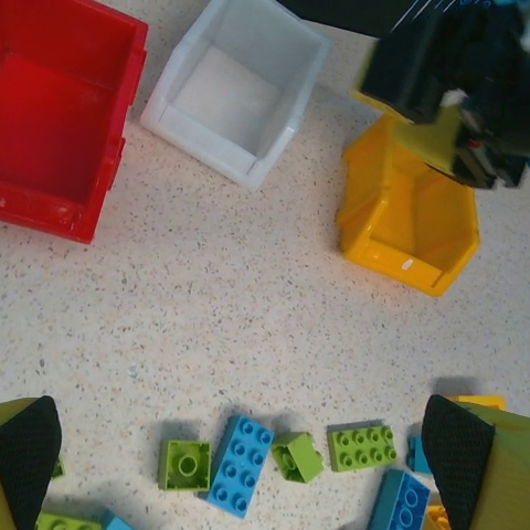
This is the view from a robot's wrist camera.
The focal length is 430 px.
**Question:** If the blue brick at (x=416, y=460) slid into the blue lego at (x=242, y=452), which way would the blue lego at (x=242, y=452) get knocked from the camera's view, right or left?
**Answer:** Left.

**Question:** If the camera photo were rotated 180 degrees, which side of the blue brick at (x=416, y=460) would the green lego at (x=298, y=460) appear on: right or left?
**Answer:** Right.

